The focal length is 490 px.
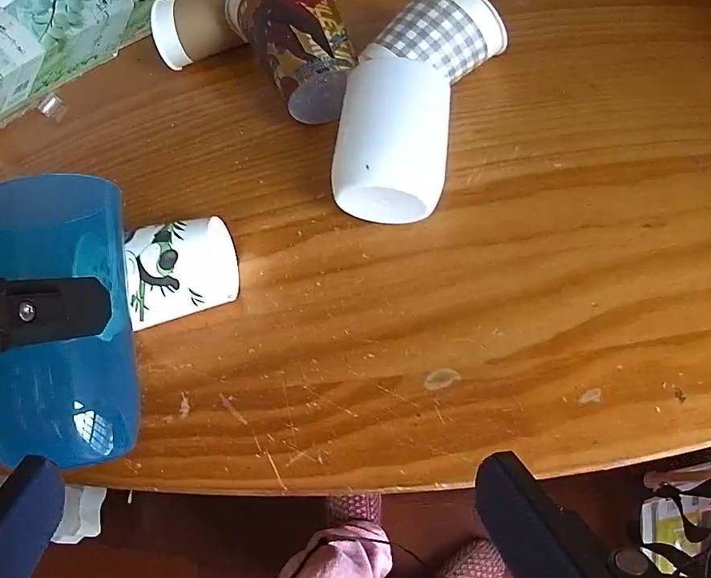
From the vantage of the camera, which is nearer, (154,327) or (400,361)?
(400,361)

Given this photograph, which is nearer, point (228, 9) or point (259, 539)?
point (228, 9)

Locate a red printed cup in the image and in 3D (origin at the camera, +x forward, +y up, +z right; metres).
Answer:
(296, 38), at (0.294, 0.165, -0.033)

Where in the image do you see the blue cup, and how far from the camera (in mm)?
(57,397), 135 mm

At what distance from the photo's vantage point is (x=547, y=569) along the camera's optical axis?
0.08 metres

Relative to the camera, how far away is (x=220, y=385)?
28.8cm

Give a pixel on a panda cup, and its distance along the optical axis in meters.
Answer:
(184, 270), 0.263 meters

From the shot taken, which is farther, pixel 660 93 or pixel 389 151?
pixel 660 93

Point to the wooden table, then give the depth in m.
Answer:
(545,262), 0.268 m

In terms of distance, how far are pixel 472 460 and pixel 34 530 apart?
209 mm

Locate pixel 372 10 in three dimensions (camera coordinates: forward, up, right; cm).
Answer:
(37.9, 23.9, 2.3)

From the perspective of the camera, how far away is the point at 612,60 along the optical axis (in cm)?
30.6

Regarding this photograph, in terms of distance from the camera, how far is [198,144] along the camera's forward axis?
0.37 m

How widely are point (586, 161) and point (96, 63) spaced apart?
1.656 ft

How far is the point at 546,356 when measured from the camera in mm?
250

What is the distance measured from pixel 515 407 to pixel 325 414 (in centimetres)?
10.3

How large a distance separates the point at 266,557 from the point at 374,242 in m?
0.89

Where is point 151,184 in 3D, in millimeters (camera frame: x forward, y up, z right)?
(365, 85, -160)

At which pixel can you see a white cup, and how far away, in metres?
[393,150], 0.256 metres

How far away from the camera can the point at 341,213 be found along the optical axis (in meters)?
0.31

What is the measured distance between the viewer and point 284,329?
291mm

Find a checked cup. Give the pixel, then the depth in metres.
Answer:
(441, 30), 0.277 metres

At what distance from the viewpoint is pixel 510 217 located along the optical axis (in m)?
0.28
